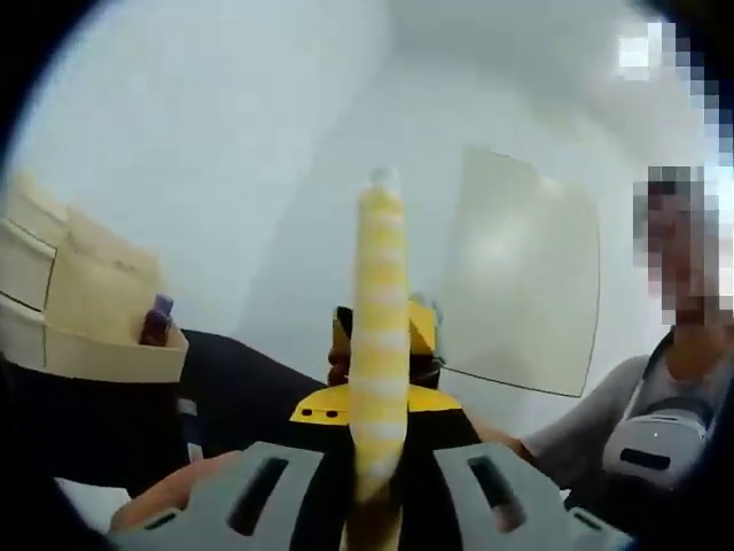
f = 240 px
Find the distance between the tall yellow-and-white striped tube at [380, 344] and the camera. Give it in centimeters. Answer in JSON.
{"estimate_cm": 7.0}
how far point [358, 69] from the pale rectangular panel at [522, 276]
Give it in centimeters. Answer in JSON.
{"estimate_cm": 102.6}
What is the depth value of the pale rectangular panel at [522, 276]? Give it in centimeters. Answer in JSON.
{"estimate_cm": 60.5}
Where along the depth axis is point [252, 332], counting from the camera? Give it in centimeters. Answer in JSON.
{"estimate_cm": 64.3}
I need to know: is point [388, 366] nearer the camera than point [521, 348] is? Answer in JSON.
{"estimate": true}
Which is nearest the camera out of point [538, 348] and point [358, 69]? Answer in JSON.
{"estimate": "point [538, 348]"}
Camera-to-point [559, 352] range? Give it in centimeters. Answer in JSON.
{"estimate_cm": 53.3}
